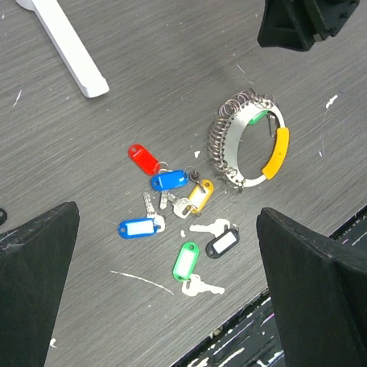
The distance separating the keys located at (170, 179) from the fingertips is 0.248m.
